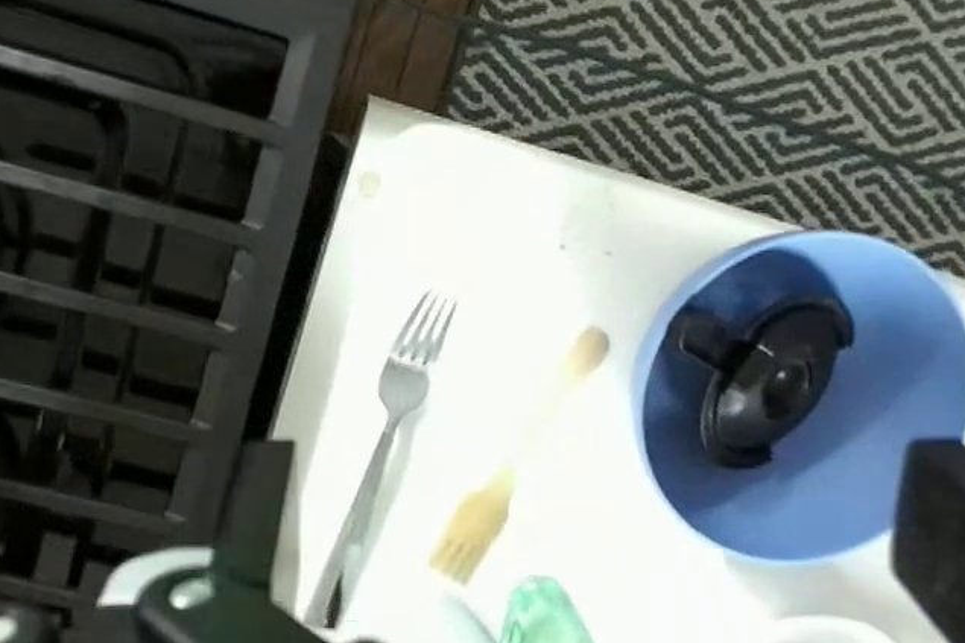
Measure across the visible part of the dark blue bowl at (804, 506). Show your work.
True size ≈ 18.0 cm
Edges: (690, 526), (906, 251)
Size in the image = √((906 - 690)² + (526 - 251)²) = 350 px
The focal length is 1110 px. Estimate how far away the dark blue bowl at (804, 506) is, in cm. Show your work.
Distance = focal length · true size / size in the image = 1110 · 18.0 / 350 = 57.1 cm
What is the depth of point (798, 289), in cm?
59.4
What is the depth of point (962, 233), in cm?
165.0
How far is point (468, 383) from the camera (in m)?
0.599
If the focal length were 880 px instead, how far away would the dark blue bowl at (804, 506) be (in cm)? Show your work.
Distance = focal length · true size / size in the image = 880 · 18.0 / 350 = 45.3 cm
